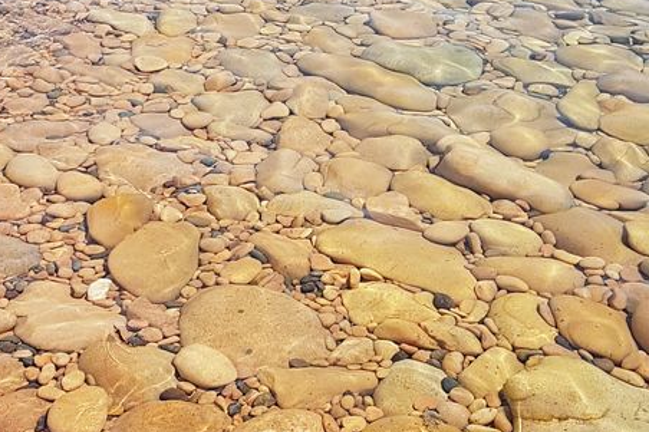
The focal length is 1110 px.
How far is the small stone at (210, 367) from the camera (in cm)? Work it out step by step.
Edges: (175, 355), (236, 380)
Physical size ≈ 24.6 cm
Size in the image = √((236 − 175)² + (380 − 355)²) = 66 px
Depth = focal length × physical size / size in the image = 1110 × 24.6 / 66 = 413.7 cm
